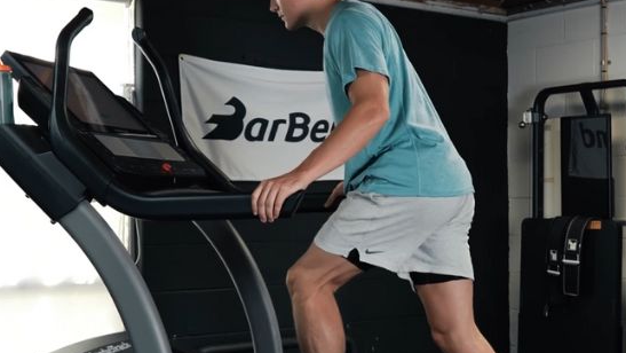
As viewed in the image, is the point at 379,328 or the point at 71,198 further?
the point at 379,328

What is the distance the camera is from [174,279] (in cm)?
424

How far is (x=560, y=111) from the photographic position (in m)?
5.14

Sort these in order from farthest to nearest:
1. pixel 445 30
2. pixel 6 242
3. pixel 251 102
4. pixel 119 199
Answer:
pixel 445 30, pixel 251 102, pixel 6 242, pixel 119 199

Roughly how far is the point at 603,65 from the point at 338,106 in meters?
2.80

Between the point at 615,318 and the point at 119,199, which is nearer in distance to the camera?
the point at 119,199

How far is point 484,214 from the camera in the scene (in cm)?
537

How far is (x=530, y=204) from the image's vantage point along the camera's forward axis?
5310mm

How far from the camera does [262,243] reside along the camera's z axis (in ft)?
14.9

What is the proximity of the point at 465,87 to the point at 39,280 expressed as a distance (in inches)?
102

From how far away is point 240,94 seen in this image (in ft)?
14.5

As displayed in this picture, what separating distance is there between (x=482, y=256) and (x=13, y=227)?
2.66 meters

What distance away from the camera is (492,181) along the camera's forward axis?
17.7 feet

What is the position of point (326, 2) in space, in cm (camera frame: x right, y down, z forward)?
(4, -47, 259)

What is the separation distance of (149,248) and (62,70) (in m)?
1.98

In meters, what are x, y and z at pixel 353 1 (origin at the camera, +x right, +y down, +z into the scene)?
(0.11, -0.46, 2.51)

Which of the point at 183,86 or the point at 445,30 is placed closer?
the point at 183,86

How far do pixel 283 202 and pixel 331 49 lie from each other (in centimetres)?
48

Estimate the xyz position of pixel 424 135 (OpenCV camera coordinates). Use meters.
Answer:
(0.29, -0.11, 2.47)

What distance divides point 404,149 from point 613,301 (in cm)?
236

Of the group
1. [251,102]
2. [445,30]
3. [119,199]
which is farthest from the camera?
[445,30]

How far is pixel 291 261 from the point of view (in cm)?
464

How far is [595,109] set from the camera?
4.77m
